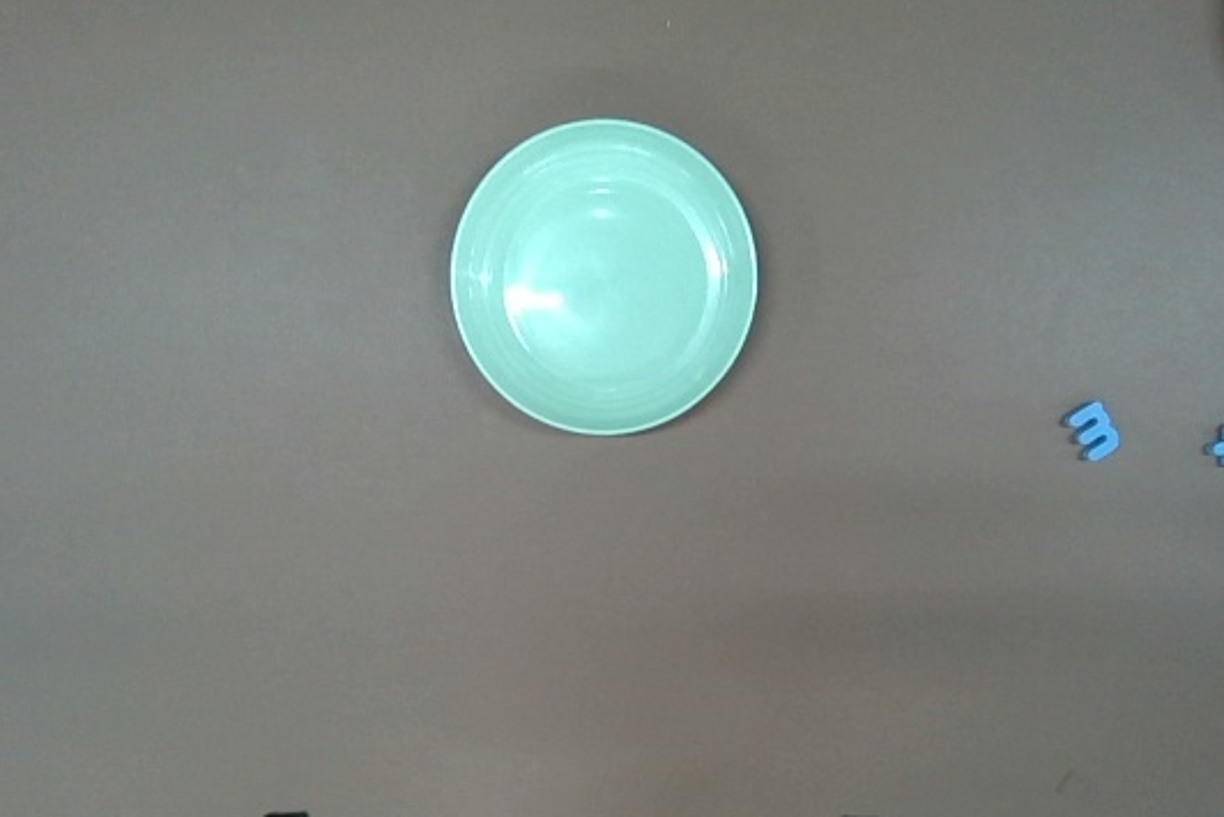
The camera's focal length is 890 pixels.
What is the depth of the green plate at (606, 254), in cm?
56.9
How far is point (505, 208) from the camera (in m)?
0.588
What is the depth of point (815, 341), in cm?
60.9
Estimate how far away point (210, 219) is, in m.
0.601
